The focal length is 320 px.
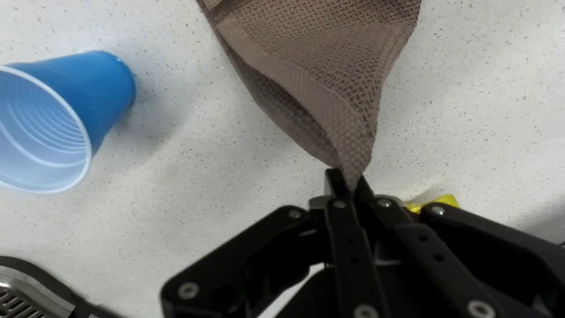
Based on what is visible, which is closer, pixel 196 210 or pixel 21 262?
pixel 196 210

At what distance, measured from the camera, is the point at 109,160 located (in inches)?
14.12

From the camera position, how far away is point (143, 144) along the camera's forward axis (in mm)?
348

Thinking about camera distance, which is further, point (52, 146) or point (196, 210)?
point (196, 210)

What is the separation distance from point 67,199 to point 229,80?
256mm

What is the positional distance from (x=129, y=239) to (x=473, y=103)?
0.44 metres

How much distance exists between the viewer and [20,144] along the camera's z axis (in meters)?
0.25

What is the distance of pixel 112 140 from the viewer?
1.134 feet

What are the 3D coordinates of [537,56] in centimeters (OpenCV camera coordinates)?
(23.2, -9.1, 29.7)

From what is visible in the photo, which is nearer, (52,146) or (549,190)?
(52,146)

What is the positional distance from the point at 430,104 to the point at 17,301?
56.3cm

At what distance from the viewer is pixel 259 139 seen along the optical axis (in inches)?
13.58

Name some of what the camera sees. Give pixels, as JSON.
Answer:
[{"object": "brown towel", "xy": [335, 58]}]

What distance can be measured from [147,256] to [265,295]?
1.291ft

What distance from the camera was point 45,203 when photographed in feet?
1.29

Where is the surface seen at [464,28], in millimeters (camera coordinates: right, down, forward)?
(157, -112, 283)

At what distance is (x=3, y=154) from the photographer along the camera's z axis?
0.780 feet

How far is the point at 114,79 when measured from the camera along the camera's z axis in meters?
0.27
